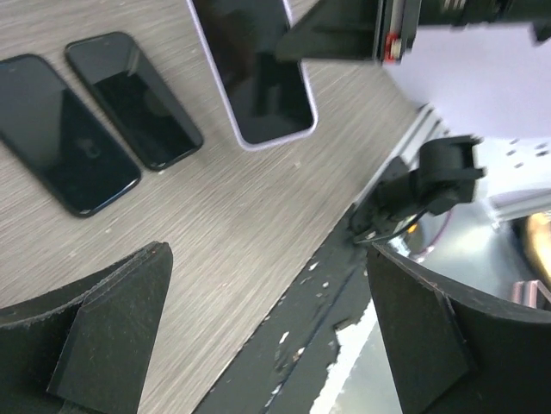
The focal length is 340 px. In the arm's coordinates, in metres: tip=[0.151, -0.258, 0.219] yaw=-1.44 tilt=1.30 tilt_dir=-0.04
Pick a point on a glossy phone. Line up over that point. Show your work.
Glossy phone: at (267, 92)
Where the gripper would land: (153, 299)
Error right in the picture: about 0.042 m
Error up in the picture: about 0.159 m
Picture right, in the arm's axes = (cos(yaw), sin(yaw)) = (cos(-1.44), sin(-1.44)) = (0.130, -0.991)
Picture up, in the arm's axes = (-sin(yaw), cos(yaw)) = (0.991, 0.130)
Move = error right * picture right + error up * picture up = 0.042 * (0.130, -0.991) + 0.159 * (0.991, 0.130) = (0.163, -0.021) m
Target = tip + move = (0.151, -0.258) + (0.163, -0.021) = (0.314, -0.279) m
Length of the move = sqrt(0.163^2 + (-0.021)^2) = 0.164 m
Lined up before moving (within 0.02 m)? 0.164 >= 0.02, so no
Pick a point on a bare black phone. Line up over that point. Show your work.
Bare black phone: at (108, 62)
Where the gripper would land: (153, 299)
Error right in the picture: about -0.079 m
Error up in the picture: about 0.227 m
Picture right, in the arm's axes = (cos(yaw), sin(yaw)) = (cos(-1.44), sin(-1.44)) = (0.130, -0.991)
Picture up, in the arm's axes = (-sin(yaw), cos(yaw)) = (0.991, 0.130)
Move = error right * picture right + error up * picture up = -0.079 * (0.130, -0.991) + 0.227 * (0.991, 0.130) = (0.215, 0.108) m
Target = tip + move = (0.151, -0.258) + (0.215, 0.108) = (0.366, -0.150) m
Length of the move = sqrt(0.215^2 + 0.108^2) = 0.241 m
Lined up before moving (within 0.02 m)? 0.241 >= 0.02, so no
